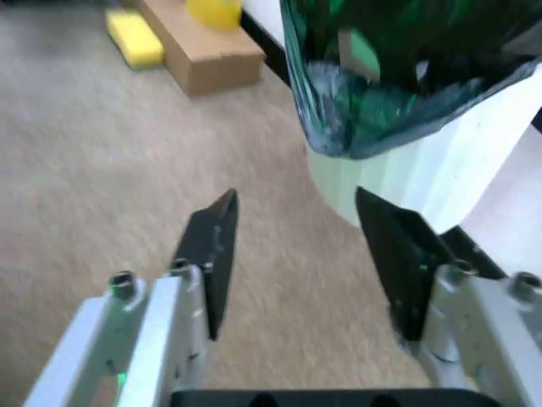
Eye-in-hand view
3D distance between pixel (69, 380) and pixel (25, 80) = 517 mm.
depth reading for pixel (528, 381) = 57 mm.
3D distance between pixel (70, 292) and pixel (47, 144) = 184 mm.
